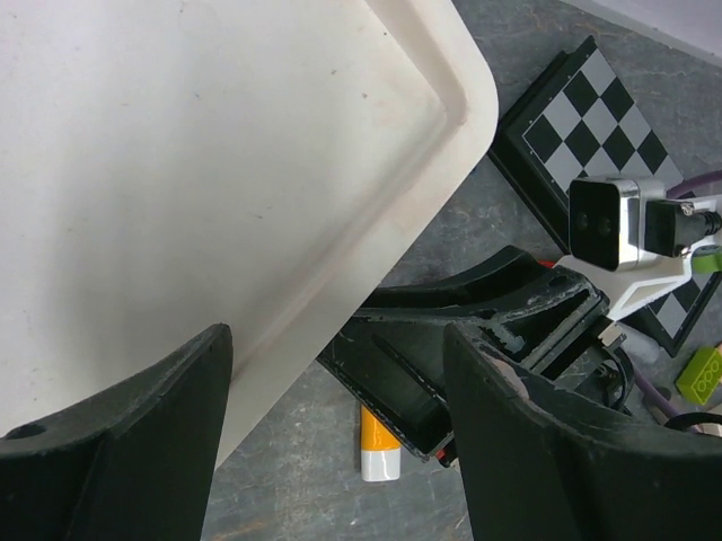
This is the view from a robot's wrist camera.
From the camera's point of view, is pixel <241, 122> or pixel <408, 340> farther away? pixel <408, 340>
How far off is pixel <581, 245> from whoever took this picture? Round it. ~24 centimeters
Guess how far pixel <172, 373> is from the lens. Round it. ~10 centimeters
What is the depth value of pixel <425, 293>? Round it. ~24 centimeters
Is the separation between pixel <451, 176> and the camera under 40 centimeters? yep
